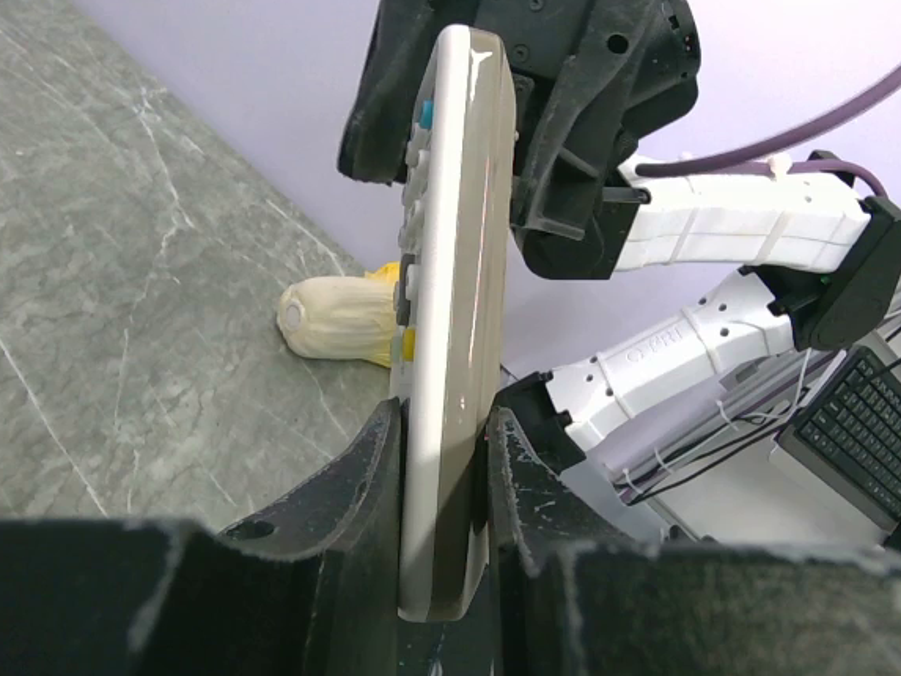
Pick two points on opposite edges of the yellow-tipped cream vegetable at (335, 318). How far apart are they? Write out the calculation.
True size ≈ 7.6 cm
Edges: (335, 359), (337, 277)
Size in pixels = sqrt((337 - 335)^2 + (359 - 277)^2) = 82 px
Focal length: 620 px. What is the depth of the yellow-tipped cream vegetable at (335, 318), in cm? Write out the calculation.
Distance = focal length * true size / size in pixels = 620 * 7.6 / 82 = 57.5 cm
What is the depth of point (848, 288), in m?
0.43
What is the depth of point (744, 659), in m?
0.03
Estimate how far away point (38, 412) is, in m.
0.37
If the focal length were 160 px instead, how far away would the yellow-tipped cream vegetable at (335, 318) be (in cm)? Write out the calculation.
Distance = focal length * true size / size in pixels = 160 * 7.6 / 82 = 14.8 cm
